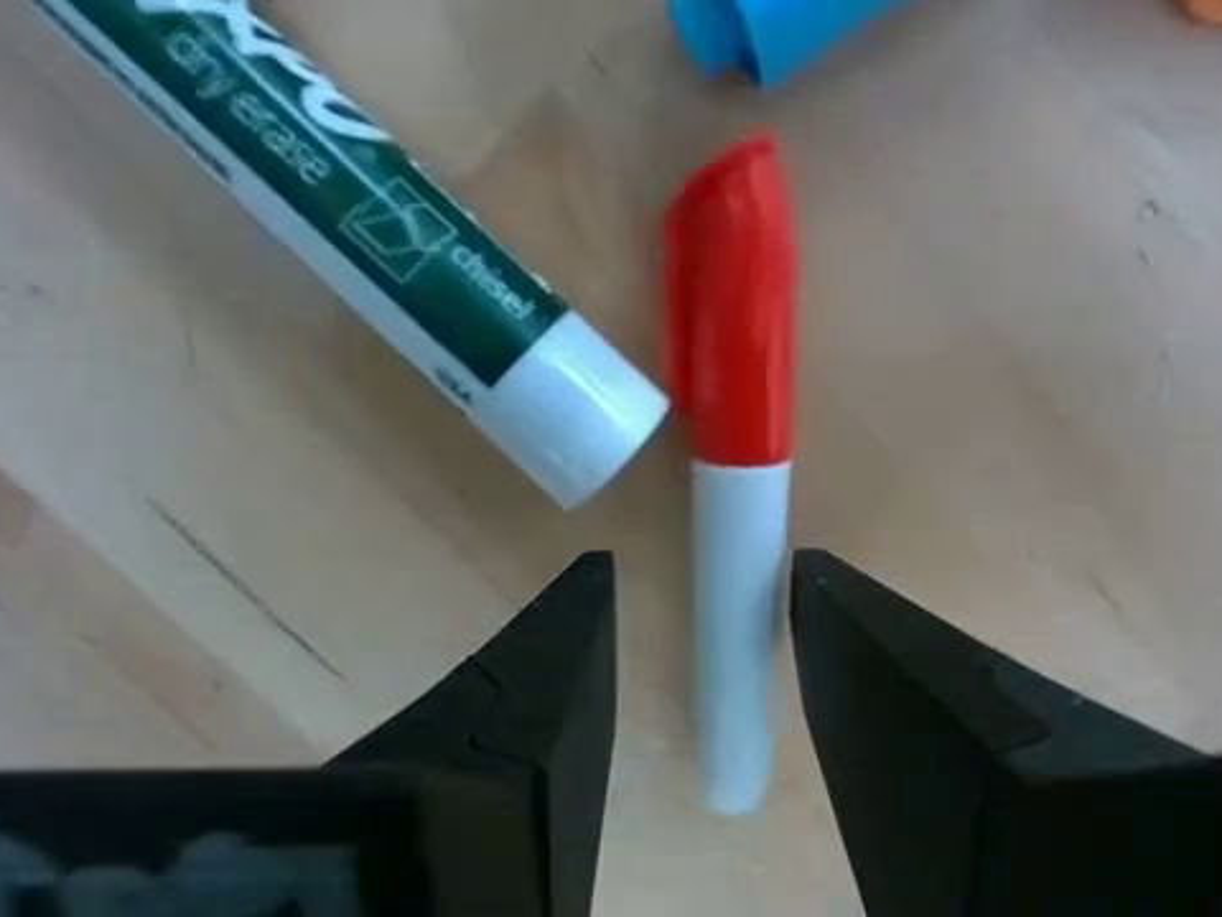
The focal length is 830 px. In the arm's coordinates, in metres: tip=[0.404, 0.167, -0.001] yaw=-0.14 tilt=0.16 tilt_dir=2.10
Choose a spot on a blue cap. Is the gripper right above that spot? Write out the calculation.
Blue cap: at (765, 36)
Going straight down, the gripper lands at: (721, 597)
Gap right in the image ~ 0.002 m
Gap up in the image ~ 0.065 m
Image right, in the arm's axes = (cos(yaw), sin(yaw)) = (cos(-0.14), sin(-0.14)) = (0.990, -0.140)
Image up, in the arm's axes = (-sin(yaw), cos(yaw)) = (0.140, 0.990)
Move = gap right * image right + gap up * image up = 0.002 * (0.990, -0.140) + 0.065 * (0.140, 0.990) = (0.011, 0.064) m
New position = tip + move = (0.404, 0.167) + (0.011, 0.064) = (0.415, 0.231) m
Length of the move = sqrt(0.011**2 + 0.064**2) = 0.065 m
Lined up (within 0.02 m)? 0.065 >= 0.02, so no
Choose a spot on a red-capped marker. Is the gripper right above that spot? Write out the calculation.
Red-capped marker: at (731, 250)
Going straight down, the gripper lands at: (721, 597)
Gap right in the image ~ 0.000 m
Gap up in the image ~ 0.044 m
Image right, in the arm's axes = (cos(yaw), sin(yaw)) = (cos(-0.14), sin(-0.14)) = (0.990, -0.140)
Image up, in the arm's axes = (-sin(yaw), cos(yaw)) = (0.140, 0.990)
Move = gap right * image right + gap up * image up = 0.000 * (0.990, -0.140) + 0.044 * (0.140, 0.990) = (0.006, 0.044) m
New position = tip + move = (0.404, 0.167) + (0.006, 0.044) = (0.410, 0.211) m
Length of the move = sqrt(0.006**2 + 0.044**2) = 0.044 m
Lined up (within 0.02 m)? 0.044 >= 0.02, so no
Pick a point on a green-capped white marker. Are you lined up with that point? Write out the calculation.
Green-capped white marker: at (306, 161)
Going straight down, the gripper lands at: (721, 597)
Gap right in the image ~ -0.045 m
Gap up in the image ~ 0.053 m
Image right, in the arm's axes = (cos(yaw), sin(yaw)) = (cos(-0.14), sin(-0.14)) = (0.990, -0.140)
Image up, in the arm's axes = (-sin(yaw), cos(yaw)) = (0.140, 0.990)
Move = gap right * image right + gap up * image up = -0.045 * (0.990, -0.140) + 0.053 * (0.140, 0.990) = (-0.037, 0.059) m
New position = tip + move = (0.404, 0.167) + (-0.037, 0.059) = (0.367, 0.226) m
Length of the move = sqrt((-0.037)**2 + 0.059**2) = 0.070 m
Lined up (within 0.02 m)? 0.070 >= 0.02, so no
